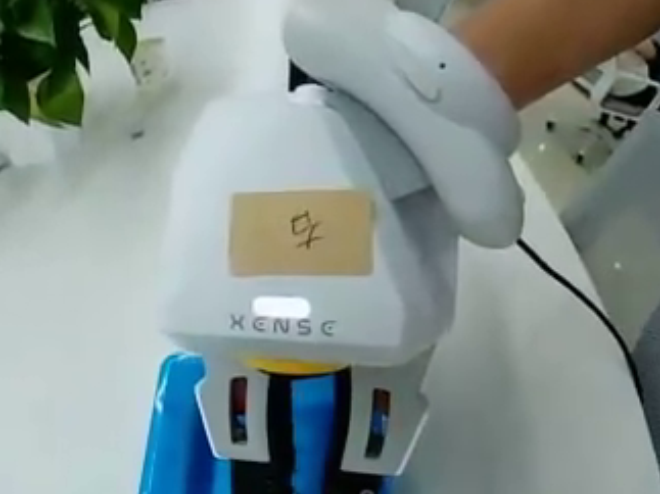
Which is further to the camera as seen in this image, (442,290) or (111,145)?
(111,145)

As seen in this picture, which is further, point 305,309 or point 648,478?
point 648,478

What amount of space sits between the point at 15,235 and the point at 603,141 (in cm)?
254.6

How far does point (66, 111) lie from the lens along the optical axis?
1.336 ft

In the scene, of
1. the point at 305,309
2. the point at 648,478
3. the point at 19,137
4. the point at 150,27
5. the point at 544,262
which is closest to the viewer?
the point at 305,309

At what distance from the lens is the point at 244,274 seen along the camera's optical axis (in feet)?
0.253

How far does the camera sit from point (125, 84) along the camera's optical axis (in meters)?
0.677

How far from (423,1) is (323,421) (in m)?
1.071

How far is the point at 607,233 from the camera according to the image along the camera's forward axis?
14.68 inches

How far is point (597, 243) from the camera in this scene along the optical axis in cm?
38.1

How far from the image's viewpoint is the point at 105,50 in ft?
2.933

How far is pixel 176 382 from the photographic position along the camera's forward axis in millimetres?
223

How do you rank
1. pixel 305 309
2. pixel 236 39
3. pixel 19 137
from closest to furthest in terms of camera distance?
1. pixel 305 309
2. pixel 19 137
3. pixel 236 39

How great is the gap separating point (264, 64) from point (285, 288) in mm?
714

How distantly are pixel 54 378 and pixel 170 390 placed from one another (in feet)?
0.435

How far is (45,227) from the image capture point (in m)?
0.397

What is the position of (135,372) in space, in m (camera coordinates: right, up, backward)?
(-0.138, -0.086, -0.275)

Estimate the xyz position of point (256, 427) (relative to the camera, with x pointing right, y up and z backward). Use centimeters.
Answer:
(-2.7, -6.7, -14.9)

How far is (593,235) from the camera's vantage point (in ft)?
1.261

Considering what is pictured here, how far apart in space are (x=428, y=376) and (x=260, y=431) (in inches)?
6.34

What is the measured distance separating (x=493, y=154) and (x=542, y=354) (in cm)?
26.9

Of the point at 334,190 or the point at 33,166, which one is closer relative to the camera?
the point at 334,190

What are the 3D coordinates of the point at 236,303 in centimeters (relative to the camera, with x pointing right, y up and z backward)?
(-1.7, -1.0, -7.7)
